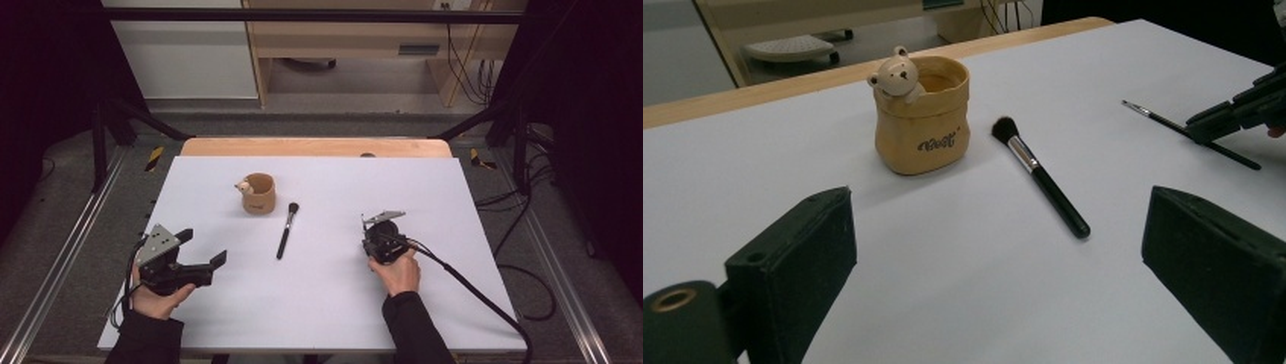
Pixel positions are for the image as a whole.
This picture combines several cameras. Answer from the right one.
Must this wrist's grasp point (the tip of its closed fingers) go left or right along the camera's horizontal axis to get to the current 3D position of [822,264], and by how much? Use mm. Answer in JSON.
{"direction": "left", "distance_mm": 44}

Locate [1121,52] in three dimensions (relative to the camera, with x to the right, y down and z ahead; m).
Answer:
(0.241, -0.201, 0.506)

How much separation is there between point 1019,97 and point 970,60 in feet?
0.394

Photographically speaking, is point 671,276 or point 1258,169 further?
point 1258,169

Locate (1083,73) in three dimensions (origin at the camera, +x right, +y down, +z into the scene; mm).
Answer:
(161, -149, 448)

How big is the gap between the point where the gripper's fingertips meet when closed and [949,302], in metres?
0.118

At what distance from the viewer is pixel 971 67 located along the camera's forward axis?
45.1cm

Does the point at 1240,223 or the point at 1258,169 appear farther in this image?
the point at 1258,169

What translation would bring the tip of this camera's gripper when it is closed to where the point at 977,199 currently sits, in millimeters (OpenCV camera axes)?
(1, 7, 159)

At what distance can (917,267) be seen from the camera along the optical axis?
22.5 cm

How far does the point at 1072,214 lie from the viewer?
0.820ft

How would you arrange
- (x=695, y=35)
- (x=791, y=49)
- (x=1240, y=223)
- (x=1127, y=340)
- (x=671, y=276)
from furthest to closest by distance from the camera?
(x=791, y=49) > (x=695, y=35) > (x=671, y=276) > (x=1127, y=340) > (x=1240, y=223)

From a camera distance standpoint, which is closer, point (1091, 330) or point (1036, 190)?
point (1091, 330)

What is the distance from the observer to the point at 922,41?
204.2 cm

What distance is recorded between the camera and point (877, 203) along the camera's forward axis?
10.48 inches

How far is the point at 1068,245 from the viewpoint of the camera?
24.2 centimetres

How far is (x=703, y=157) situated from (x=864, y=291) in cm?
22.1

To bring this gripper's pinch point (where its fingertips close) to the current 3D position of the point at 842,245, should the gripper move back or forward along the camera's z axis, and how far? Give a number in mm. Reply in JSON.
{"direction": "back", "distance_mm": 25}

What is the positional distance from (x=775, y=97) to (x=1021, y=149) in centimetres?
32.0

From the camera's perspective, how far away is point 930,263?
0.228 metres

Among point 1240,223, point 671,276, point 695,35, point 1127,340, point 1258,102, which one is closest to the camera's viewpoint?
point 1240,223

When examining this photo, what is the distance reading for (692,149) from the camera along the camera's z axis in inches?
12.17

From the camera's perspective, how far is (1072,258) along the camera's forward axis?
233 mm

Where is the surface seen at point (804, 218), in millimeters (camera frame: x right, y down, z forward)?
(-37, 9, 76)

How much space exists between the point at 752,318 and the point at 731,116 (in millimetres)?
371

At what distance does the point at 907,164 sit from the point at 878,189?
3.2 cm

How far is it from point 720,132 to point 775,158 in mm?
81
